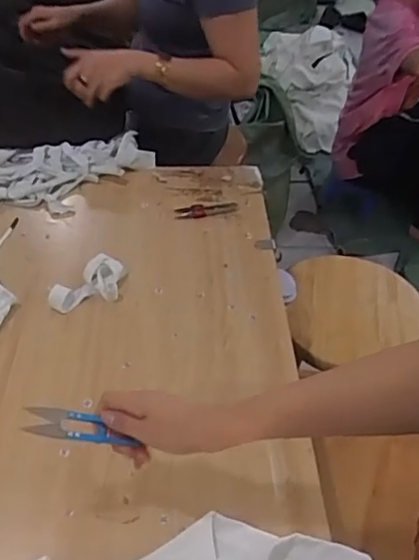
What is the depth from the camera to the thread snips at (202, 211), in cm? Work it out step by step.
Edge pixels: (174, 212), (236, 209)
Real size across the view: about 10.2 cm
Size in the image = sqrt((236 - 174)^2 + (212 - 209)^2) = 62 px
Focal length: about 580 px
Depth = focal length * real size / size in the image = 580 * 10.2 / 62 = 95.4 cm
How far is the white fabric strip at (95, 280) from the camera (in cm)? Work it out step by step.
Edge pixels: (53, 310), (121, 262)
Real size across the view: about 11.6 cm
Size in the image = sqrt((121 - 53)^2 + (310 - 262)^2) = 83 px
Depth = focal length * real size / size in the image = 580 * 11.6 / 83 = 81.1 cm
